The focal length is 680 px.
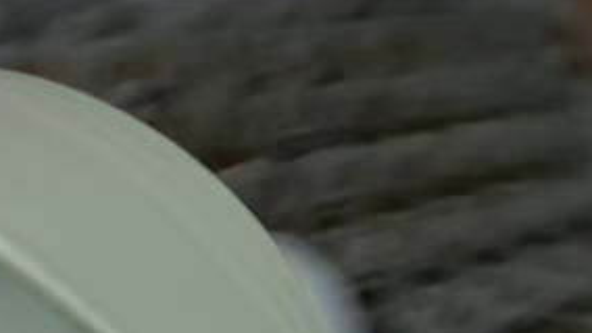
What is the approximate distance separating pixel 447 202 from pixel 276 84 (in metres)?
0.121

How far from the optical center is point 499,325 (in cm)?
35.7

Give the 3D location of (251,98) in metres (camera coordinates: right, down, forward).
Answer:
(-0.025, -0.039, 0.390)

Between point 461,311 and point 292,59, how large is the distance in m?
0.176

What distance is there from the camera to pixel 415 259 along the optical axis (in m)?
0.365

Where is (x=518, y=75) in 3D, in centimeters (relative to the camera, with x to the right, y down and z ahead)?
(15.3, -6.3, 45.7)

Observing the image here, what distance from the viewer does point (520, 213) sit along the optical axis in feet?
1.315

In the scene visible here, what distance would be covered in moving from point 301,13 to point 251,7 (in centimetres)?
3.1

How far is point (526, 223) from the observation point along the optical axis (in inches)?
15.70

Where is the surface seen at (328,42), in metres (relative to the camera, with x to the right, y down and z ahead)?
(0.021, -0.077, 0.418)

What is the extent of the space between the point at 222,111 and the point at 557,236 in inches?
8.38

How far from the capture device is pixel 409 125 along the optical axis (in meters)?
0.410

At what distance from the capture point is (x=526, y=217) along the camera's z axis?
0.401 m

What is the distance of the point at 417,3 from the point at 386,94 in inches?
3.20

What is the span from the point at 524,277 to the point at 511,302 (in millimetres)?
19

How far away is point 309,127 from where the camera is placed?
391mm

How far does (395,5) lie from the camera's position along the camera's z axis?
445 millimetres

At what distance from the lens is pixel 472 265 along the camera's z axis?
0.372 m
